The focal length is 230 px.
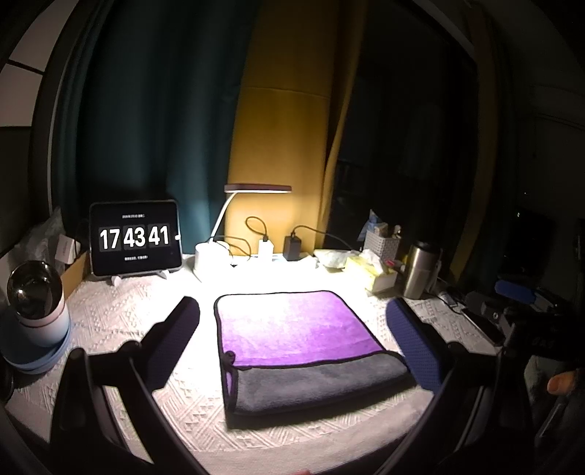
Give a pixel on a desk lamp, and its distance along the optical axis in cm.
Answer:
(256, 190), 40.9 cm

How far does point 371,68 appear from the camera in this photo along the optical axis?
0.657 meters

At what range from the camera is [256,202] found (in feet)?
2.002

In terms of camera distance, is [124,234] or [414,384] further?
[124,234]

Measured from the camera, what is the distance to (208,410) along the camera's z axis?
0.213 metres

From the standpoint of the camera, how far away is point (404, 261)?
74.9cm

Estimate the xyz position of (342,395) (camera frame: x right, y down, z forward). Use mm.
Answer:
(73, 231, 255)

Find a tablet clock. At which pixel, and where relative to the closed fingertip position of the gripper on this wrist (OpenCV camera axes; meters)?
(135, 238), offset (-0.383, -0.029, 0.324)

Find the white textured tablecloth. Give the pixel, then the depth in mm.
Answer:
[121,311], 332 mm

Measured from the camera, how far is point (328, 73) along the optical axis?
48.6cm

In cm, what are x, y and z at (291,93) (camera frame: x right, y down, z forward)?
(-0.1, -36.5, 49.1)

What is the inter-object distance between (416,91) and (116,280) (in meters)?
1.328

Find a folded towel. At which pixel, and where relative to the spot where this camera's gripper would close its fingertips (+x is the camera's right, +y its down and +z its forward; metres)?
(293, 329), offset (0.003, 0.147, 0.277)

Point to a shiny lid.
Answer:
[37, 311]

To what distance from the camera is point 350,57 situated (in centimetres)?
46.0

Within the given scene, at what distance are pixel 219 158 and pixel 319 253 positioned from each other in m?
0.422

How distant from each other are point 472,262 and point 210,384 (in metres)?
1.315

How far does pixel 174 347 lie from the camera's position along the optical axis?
0.256 ft

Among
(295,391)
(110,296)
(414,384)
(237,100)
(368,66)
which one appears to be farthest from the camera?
(368,66)

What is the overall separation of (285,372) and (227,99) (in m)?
0.627

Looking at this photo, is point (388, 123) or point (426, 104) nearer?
point (388, 123)

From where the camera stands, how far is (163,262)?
0.495 meters
